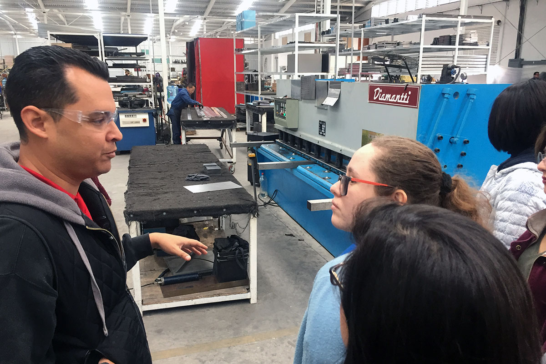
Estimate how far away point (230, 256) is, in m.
2.596
